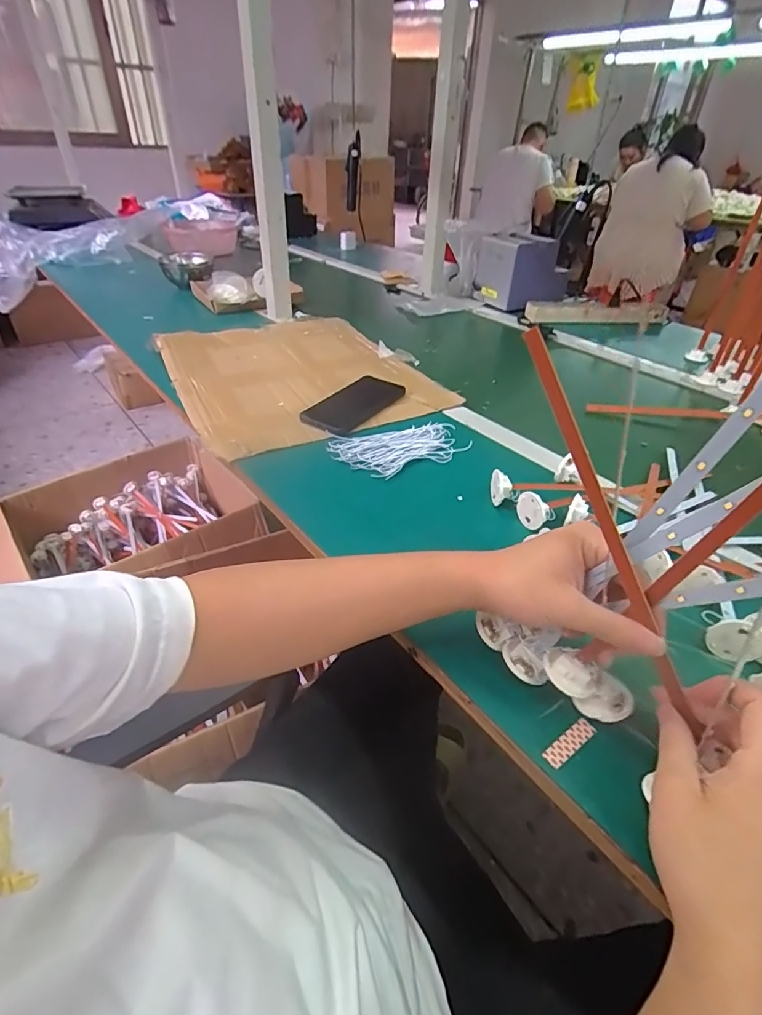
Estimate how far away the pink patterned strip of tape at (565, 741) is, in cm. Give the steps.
Opposite edges: (547, 764), (589, 724)
True span across the line of sight ≈ 3.9 cm
Span in the image = √((589 − 547)² + (764 − 724)²) = 58 px
Focal length ≈ 490 px
Distance from the camera = focal length × true span ÷ span in the image = 490 × 3.9 ÷ 58 = 32.9 cm
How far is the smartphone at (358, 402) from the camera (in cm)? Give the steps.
Opposite edges: (299, 417), (405, 389)
True span across the line of sight ≈ 15.8 cm
Span in the image = √((405 − 299)² + (417 − 389)²) = 110 px
Distance from the camera = focal length × true span ÷ span in the image = 490 × 15.8 ÷ 110 = 70.4 cm
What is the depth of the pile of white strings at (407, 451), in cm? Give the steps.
Opposite edges: (344, 463), (471, 441)
True span across the line of sight ≈ 16.5 cm
Span in the image = √((471 − 344)² + (463 − 441)²) = 129 px
Distance from the camera = focal length × true span ÷ span in the image = 490 × 16.5 ÷ 129 = 62.7 cm
